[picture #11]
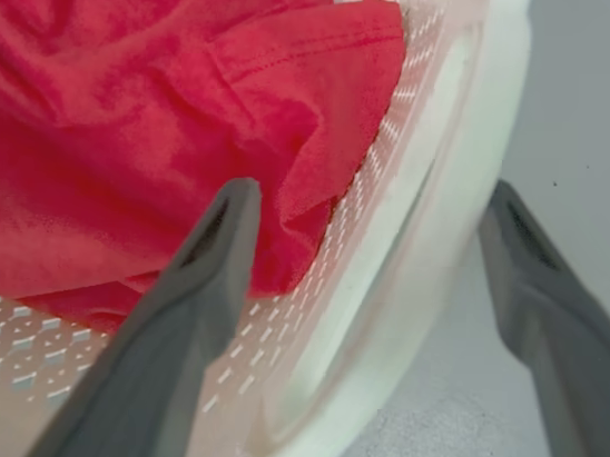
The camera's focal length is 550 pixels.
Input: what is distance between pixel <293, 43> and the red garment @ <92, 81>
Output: Around 7.2 cm.
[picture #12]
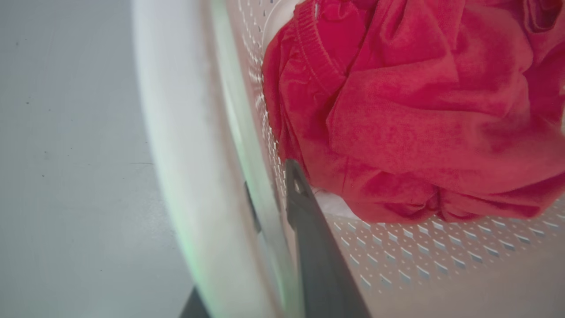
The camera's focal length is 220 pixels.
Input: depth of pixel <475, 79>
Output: Around 15.0 cm.
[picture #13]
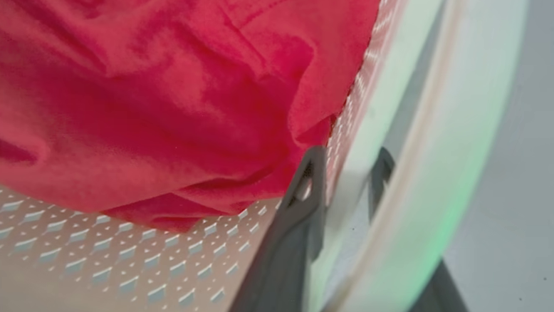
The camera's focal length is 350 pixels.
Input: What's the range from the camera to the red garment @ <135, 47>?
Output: Around 16.7 cm.
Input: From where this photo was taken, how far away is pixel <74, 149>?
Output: Around 15.8 cm.
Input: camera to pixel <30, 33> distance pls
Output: Around 16.5 cm.
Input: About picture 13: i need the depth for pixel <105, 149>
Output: Around 16.2 cm.
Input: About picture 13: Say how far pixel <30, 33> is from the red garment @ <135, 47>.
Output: Around 4.2 cm.
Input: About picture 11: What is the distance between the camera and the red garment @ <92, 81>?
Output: Around 19.9 cm.
